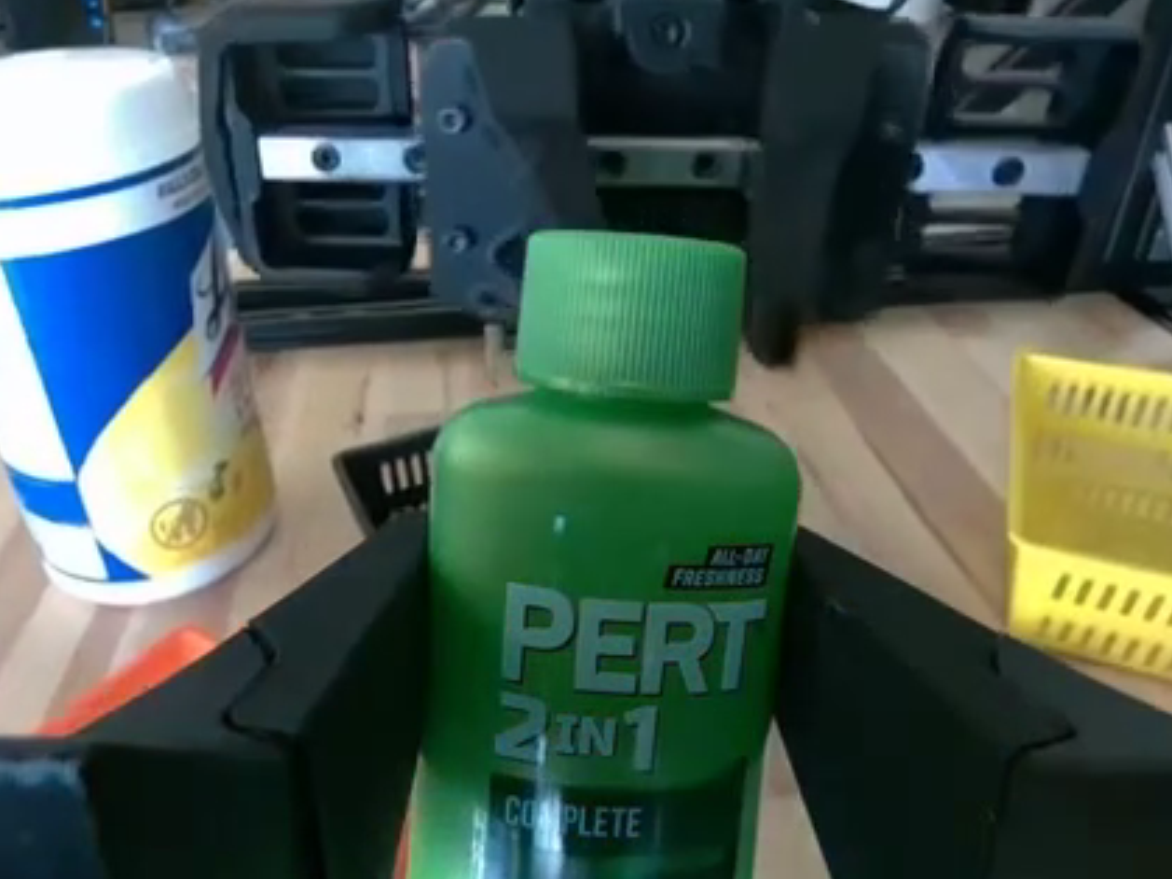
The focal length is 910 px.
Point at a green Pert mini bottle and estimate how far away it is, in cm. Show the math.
Pixel: (613, 494)
Edges: (431, 567), (783, 588)
Span in pixels = √((783 - 431)² + (588 - 567)²) = 353 px
Physical span ≈ 3.6 cm
Depth = focal length · physical span / span in pixels = 910 · 3.6 / 353 = 9.3 cm
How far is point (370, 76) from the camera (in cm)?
19.5
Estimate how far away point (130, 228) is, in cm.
32.0
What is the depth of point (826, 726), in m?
0.085
